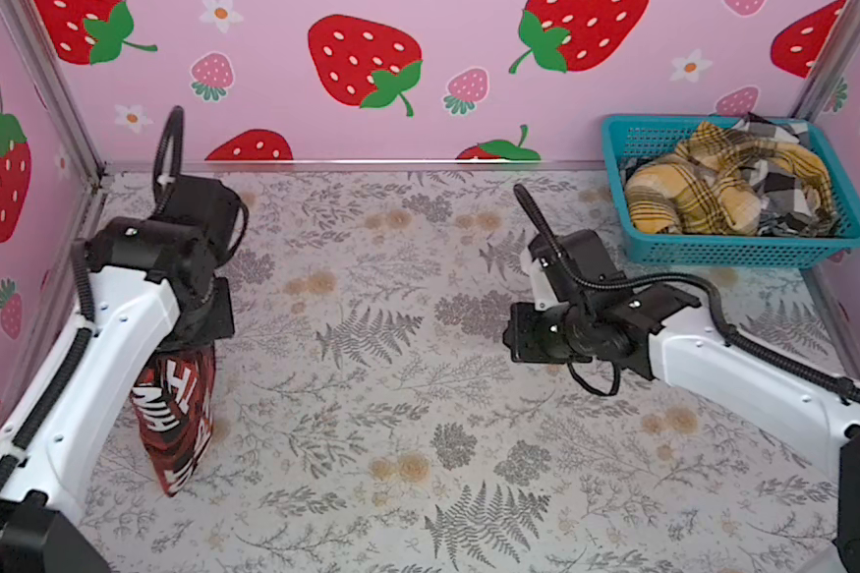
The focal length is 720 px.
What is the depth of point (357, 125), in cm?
120.2
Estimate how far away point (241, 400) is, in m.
0.963
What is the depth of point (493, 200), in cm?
119.8
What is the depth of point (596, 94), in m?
1.155
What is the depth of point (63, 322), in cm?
105.6
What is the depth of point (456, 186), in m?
1.210
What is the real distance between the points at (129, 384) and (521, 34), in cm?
79.6
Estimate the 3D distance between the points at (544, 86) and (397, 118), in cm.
24.1
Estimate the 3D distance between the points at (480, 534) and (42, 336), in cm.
70.0
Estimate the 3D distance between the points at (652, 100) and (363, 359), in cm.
63.8
